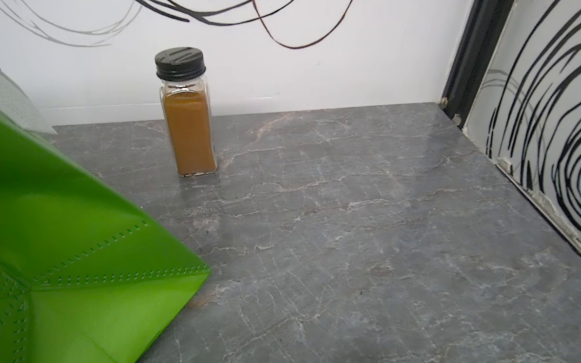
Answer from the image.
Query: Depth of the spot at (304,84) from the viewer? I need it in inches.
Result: 18.4 in.
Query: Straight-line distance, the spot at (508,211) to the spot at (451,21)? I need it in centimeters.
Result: 25.3 cm.
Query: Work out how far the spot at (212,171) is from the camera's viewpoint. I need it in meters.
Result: 0.336 m.
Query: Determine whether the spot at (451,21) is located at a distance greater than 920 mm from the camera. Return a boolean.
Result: False
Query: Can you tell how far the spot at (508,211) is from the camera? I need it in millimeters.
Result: 304 mm.
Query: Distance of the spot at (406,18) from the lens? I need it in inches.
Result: 17.4 in.
